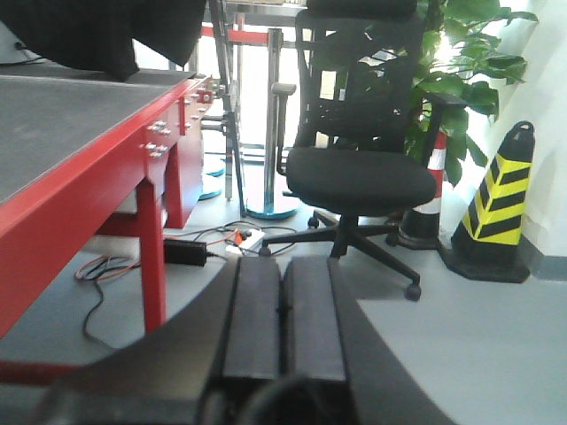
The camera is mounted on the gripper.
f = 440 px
Input: What depth would a depth sensor at the camera report for the red-framed table @ 80,176? Use a full sentence.
Output: The red-framed table @ 80,176 lies at roughly 0.53 m from the camera.
Input: camera to the spot at pixel 135,35 longer than camera to the spot at pixel 416,291? True or false?
Output: False.
Input: How far back from the lens is the spot at pixel 279,232? Use a full sentence.
Output: The depth of the spot at pixel 279,232 is 2.04 m.
Input: Is the spot at pixel 412,220 farther from the camera than the spot at pixel 301,393? True or false?
Output: True.
Input: From where the camera is, is the spot at pixel 221,88 the more distant one compared to the spot at pixel 128,141? True or false?
Output: True.
Input: Tell me the distance between the red-framed table @ 80,176 and the spot at pixel 416,291. Use a full sentence.
Output: A straight line from the red-framed table @ 80,176 to the spot at pixel 416,291 would be 1.37 m long.
Input: Measure how far the spot at pixel 279,232 and the spot at pixel 221,88 are from each other. Use a full sentence.
Output: The distance separating the spot at pixel 279,232 and the spot at pixel 221,88 is roughly 0.87 m.
